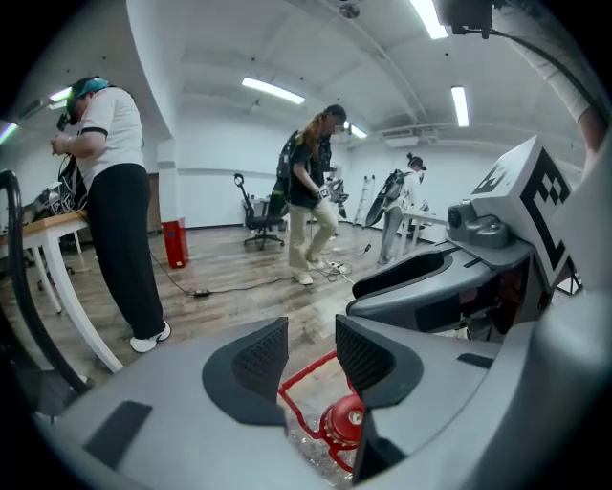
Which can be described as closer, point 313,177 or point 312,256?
point 313,177

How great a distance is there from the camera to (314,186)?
103.4cm

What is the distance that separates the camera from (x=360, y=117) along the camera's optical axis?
325.3 centimetres

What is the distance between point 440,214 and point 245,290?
481.4 centimetres

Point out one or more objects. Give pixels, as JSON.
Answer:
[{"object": "red carry handle", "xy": [304, 375]}, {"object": "red cap", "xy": [342, 421]}]

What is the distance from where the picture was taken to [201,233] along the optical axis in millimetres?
2751

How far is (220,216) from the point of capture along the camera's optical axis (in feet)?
11.055

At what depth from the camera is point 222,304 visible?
93.2 centimetres

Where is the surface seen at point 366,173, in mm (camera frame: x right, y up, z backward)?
(1982, 2630, -4794)

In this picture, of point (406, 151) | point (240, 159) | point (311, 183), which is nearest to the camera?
point (311, 183)

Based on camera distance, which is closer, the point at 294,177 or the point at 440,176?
the point at 294,177

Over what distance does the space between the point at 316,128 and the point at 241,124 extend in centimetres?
342.7

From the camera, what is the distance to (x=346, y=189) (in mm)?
5592

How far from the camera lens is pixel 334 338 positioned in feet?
2.561

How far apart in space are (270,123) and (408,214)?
4.099 m

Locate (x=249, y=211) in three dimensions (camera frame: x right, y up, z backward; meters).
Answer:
(-0.972, 0.536, -2.099)

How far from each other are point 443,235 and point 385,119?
3.657 meters

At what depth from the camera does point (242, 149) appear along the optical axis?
10.103ft
